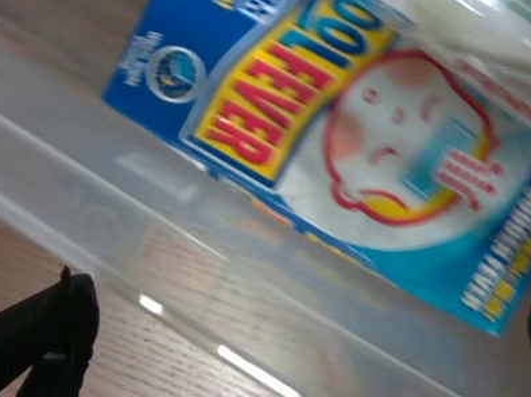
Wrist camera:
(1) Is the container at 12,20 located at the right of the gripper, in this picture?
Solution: nope
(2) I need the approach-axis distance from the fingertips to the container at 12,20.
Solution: about 140 mm
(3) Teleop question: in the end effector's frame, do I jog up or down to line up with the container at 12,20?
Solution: up
